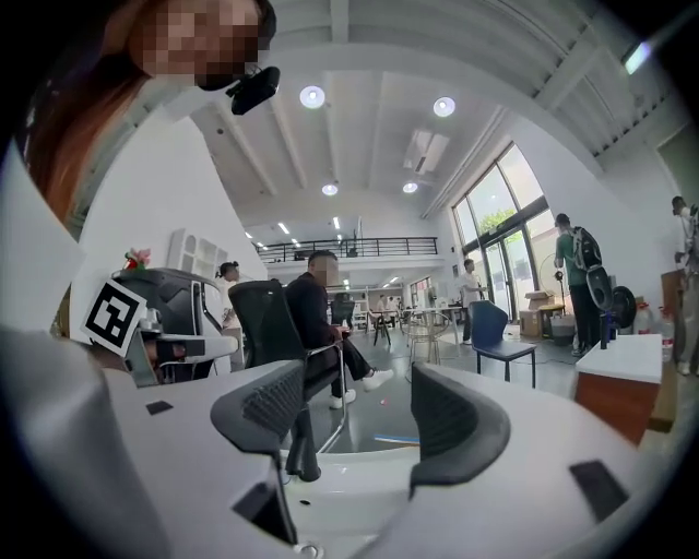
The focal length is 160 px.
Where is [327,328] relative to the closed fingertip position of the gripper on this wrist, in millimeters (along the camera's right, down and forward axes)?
(-127, 190, 731)

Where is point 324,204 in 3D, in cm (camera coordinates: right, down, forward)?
(-115.6, -319.4, 645.3)

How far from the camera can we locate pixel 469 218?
192.94 inches

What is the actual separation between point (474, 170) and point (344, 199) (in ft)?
16.01

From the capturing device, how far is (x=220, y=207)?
8.157 ft

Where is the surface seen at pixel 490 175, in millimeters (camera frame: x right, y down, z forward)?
(4089, -3154, 3535)

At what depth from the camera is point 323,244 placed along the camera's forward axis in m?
6.93

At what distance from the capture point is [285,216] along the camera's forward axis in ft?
20.71

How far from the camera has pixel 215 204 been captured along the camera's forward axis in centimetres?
234.3

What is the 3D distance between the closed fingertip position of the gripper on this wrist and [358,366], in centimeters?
123.7

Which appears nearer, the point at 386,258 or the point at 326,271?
the point at 326,271

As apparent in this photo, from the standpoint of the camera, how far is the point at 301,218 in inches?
250.63

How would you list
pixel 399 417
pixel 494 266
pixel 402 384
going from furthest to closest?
pixel 494 266, pixel 402 384, pixel 399 417

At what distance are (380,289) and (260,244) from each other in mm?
5729

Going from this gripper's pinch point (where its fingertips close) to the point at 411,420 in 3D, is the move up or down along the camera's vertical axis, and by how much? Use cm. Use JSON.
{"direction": "down", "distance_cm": 98.9}

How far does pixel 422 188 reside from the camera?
6.13m

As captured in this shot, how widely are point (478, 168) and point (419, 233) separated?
11.234ft

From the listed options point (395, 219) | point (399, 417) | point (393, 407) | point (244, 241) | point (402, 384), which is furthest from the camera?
point (395, 219)

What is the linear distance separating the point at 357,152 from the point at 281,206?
12.244 feet

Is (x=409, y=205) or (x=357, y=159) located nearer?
(x=357, y=159)

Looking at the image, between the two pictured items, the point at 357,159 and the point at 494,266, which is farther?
the point at 357,159

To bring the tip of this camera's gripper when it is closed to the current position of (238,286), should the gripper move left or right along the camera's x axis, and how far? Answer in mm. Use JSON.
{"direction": "left", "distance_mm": 616}

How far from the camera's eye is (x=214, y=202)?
2.31 meters

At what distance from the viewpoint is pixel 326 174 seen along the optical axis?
5915mm

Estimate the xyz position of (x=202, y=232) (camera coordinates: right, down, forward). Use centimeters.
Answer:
(-235.8, -78.0, 201.3)

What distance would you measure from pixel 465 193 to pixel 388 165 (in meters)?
2.98

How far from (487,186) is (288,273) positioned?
7476mm
